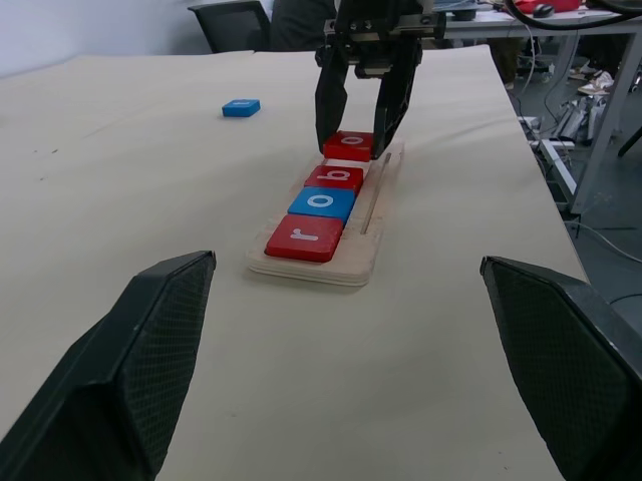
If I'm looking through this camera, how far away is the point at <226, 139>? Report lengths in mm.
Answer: 365 millimetres
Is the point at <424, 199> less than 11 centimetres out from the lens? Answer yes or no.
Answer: No
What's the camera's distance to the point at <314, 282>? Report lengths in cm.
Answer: 19.5 centimetres
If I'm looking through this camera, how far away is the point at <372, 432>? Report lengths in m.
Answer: 0.125 metres
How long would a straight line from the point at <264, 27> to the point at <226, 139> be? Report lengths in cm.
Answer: 99.2 centimetres
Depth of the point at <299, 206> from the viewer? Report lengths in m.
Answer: 0.230 metres
